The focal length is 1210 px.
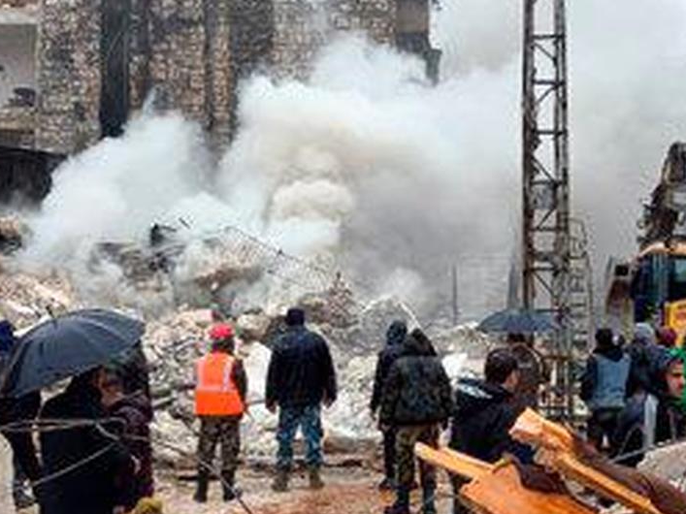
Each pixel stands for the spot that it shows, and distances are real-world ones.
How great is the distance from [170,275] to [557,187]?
21.7 ft

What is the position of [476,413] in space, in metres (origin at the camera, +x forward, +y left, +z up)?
(6.62, -0.73, -0.86)

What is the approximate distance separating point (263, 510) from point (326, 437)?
355 centimetres

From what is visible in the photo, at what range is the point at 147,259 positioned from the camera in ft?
68.2

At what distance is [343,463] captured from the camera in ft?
39.1

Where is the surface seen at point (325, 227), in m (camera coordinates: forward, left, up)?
(23.64, 0.34, 0.58)

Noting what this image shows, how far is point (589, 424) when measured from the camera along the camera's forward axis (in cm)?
1002

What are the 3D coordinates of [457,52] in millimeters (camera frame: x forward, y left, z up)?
(33886, -3172, 5670)

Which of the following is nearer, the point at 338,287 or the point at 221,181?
the point at 338,287

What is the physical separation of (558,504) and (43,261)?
18.4 m

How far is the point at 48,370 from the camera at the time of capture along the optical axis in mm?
5752

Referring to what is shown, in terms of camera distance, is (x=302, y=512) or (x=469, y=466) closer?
(x=469, y=466)

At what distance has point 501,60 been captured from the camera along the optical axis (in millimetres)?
34187

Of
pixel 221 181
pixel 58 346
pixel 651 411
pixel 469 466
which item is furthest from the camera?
pixel 221 181

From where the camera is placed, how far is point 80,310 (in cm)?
649

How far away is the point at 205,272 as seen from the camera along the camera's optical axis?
2032 cm

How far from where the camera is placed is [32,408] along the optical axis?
782 centimetres

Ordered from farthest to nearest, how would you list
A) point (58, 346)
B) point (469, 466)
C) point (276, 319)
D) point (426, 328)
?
point (426, 328)
point (276, 319)
point (58, 346)
point (469, 466)

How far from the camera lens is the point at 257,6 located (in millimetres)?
28737

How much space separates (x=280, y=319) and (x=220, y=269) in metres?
3.04

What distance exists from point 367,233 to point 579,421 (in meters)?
11.1

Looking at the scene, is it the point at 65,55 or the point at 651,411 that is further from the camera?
the point at 65,55

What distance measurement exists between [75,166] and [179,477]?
1604 cm
